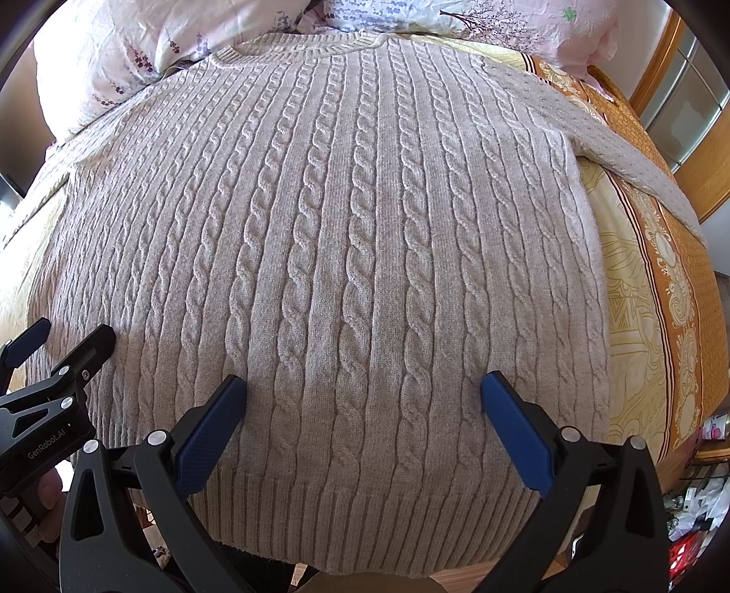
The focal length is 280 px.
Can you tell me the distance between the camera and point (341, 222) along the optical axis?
12.4 centimetres

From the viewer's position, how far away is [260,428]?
0.096 m

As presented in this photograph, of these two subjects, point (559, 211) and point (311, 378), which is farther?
point (559, 211)

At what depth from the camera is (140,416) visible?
9.0 cm

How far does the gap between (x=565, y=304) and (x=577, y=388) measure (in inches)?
1.68

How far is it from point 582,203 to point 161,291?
9.79 inches

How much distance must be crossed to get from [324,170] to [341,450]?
130 mm

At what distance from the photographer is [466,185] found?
0.135m

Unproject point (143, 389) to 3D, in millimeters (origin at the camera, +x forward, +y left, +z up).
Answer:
(95, 102, -43)

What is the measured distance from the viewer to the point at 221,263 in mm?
117

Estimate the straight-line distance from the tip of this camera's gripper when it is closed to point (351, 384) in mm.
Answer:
27

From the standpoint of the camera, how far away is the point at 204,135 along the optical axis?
0.151 meters

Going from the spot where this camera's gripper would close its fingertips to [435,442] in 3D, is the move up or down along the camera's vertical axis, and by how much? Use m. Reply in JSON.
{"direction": "down", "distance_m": 0.021}

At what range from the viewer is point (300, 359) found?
10.5cm

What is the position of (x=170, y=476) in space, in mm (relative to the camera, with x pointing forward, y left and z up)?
(46, 48, -44)

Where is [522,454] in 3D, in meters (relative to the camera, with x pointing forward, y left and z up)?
(0.066, -0.048, -0.049)

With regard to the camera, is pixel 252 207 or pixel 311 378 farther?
pixel 252 207

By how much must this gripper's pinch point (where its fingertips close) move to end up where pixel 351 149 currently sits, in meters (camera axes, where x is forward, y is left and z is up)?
(0.012, 0.008, 0.118)

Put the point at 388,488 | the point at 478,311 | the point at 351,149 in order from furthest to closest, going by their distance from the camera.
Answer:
the point at 351,149, the point at 478,311, the point at 388,488

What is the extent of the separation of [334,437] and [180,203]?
143mm

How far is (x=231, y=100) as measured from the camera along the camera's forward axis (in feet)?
0.555

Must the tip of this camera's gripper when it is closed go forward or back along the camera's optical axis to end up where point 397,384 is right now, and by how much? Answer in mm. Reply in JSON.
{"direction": "back", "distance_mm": 26}

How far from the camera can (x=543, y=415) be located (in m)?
0.070

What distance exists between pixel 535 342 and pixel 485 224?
0.062 metres

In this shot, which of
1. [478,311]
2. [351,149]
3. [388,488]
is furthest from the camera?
[351,149]

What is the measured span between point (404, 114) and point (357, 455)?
0.191 meters

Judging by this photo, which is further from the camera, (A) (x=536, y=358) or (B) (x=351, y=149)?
(B) (x=351, y=149)
